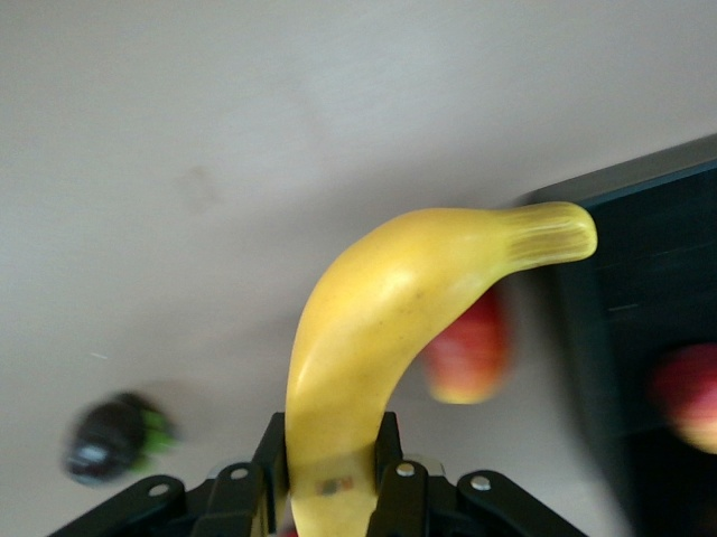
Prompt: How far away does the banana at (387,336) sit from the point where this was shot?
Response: approximately 12.5 cm

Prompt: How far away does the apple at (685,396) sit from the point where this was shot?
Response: approximately 30.3 cm

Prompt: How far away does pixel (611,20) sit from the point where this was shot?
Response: approximately 26.7 cm

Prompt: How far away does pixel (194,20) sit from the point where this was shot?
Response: approximately 27.2 cm

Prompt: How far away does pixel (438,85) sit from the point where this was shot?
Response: approximately 28.0 cm

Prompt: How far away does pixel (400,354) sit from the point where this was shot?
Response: approximately 12.8 cm

